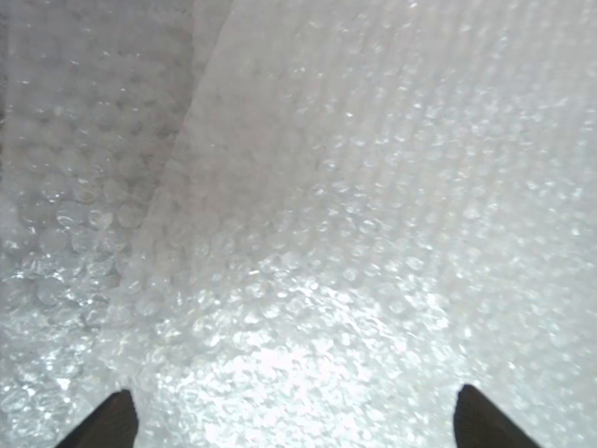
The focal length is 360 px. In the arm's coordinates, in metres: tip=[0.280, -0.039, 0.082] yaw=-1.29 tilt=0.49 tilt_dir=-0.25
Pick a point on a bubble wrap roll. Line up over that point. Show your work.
Bubble wrap roll: pixel (438, 205)
Where the gripper would land: (255, 314)
Gap right in the picture ~ 0.091 m
Gap up in the picture ~ 0.044 m
Picture right, in the arm's axes = (cos(yaw), sin(yaw)) = (cos(-1.29), sin(-1.29)) = (0.277, -0.961)
Picture up, in the arm's axes = (-sin(yaw), cos(yaw)) = (0.961, 0.277)
Move = gap right * picture right + gap up * picture up = 0.091 * (0.277, -0.961) + 0.044 * (0.961, 0.277) = (0.067, -0.075) m
Goal = tip + move = (0.280, -0.039) + (0.067, -0.075) = (0.347, -0.114) m
Distance to move = sqrt(0.067**2 + (-0.075)**2) = 0.101 m
Lined up before moving (within 0.02 m)? 0.101 >= 0.02, so no
